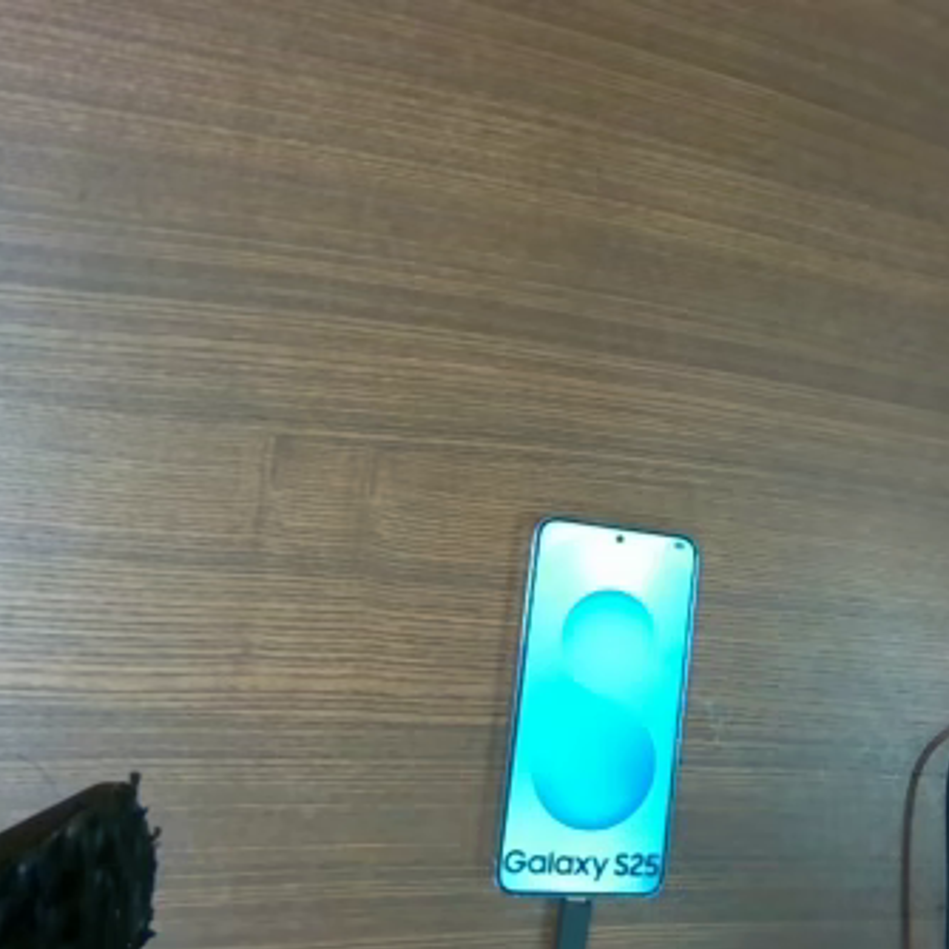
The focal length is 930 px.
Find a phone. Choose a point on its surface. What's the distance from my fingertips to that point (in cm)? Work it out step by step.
Where the fingertips would meet: at (589, 840), depth ≈ 9.5 cm
Phone: at (612, 581), depth ≈ 37.2 cm
Ahead = object depth − fingertip depth = 37.2 − 9.5 = 27.7 cm
Right of the fingertips ≈ 0.6 cm
Down from the fingertips ≈ -0.7 cm
Distance = √(ahead² + right² + down²) = √(27.7² + 0.6² + (-0.7)²) = 27.7 cm
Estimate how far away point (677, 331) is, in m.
0.40
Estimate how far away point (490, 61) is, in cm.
37.9
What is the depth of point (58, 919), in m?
0.08
